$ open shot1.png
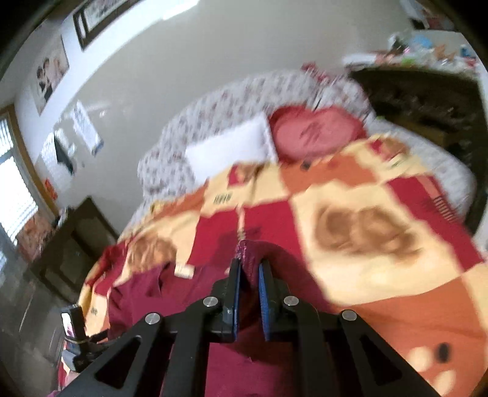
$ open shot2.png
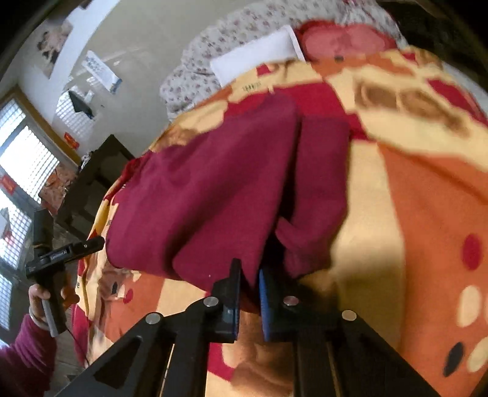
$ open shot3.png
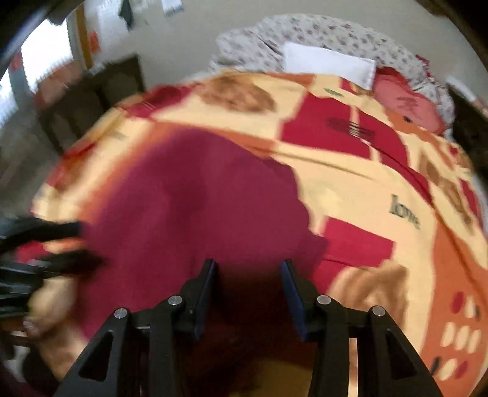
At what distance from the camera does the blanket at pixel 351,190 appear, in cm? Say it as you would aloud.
Nineteen centimetres.
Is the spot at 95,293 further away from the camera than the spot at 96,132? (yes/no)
No.
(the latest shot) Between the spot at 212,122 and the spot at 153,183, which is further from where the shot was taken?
The spot at 212,122.
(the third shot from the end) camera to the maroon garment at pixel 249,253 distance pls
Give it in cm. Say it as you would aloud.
Eleven centimetres.
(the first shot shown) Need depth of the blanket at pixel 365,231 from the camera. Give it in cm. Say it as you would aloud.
Twenty-nine centimetres.
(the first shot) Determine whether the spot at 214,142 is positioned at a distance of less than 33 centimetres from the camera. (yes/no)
No.
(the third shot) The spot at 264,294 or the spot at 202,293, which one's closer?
The spot at 202,293.
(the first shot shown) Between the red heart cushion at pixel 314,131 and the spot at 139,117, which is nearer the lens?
The red heart cushion at pixel 314,131.
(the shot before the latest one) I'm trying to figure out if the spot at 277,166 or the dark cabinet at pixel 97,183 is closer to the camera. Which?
The spot at 277,166.
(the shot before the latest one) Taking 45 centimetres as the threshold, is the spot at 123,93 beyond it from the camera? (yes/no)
Yes.
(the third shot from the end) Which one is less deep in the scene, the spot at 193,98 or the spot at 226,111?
The spot at 226,111.
